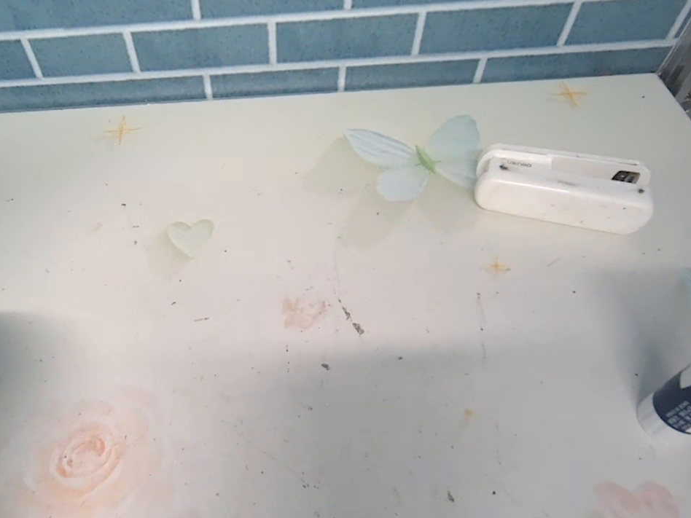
Seen from the camera, the spot at (577, 182) lies at a depth of 365 millimetres.
From the camera's viewpoint, the closer of the spot at (369, 415) and the spot at (465, 303) is the spot at (369, 415).
A straight line from the spot at (133, 328) to the spot at (364, 11) would be 309 millimetres long.
Between the spot at (323, 162) and the spot at (169, 331), the one that comes first in depth is the spot at (169, 331).
